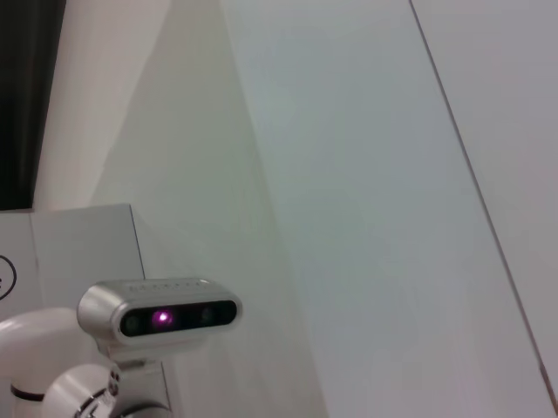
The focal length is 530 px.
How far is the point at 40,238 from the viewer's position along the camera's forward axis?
157.8 centimetres

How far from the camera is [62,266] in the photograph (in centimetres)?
157.9

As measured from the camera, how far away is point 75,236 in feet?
5.294

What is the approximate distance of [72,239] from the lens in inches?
63.27

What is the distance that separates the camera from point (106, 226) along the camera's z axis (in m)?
1.654

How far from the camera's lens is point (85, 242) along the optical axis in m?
1.619

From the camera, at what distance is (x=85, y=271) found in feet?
5.233

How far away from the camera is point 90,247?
1.619 meters

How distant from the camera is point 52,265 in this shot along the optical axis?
5.155 ft
